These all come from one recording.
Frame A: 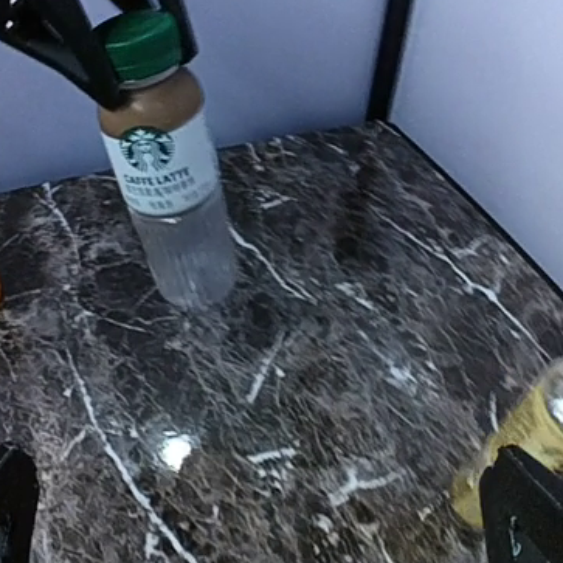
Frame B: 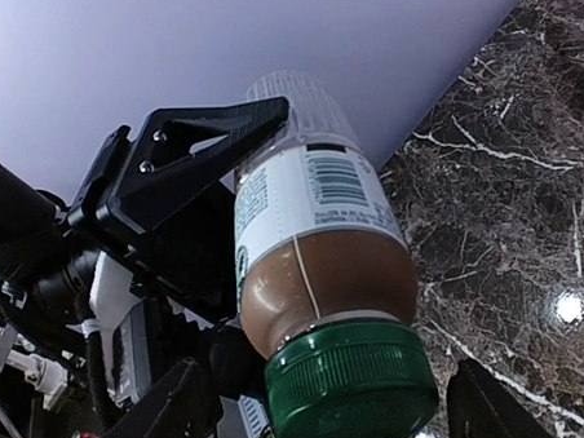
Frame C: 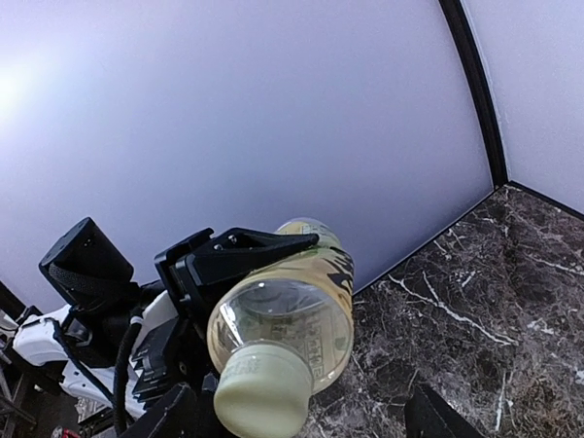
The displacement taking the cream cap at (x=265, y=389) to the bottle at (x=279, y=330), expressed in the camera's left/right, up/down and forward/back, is 0 cm to the right, 1 cm up and 4 cm forward.
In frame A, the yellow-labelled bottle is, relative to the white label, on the right.
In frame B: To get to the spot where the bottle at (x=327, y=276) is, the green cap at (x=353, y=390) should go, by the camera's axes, 1 cm to the left, 2 cm up and 2 cm forward.
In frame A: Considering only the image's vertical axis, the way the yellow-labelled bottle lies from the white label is down.
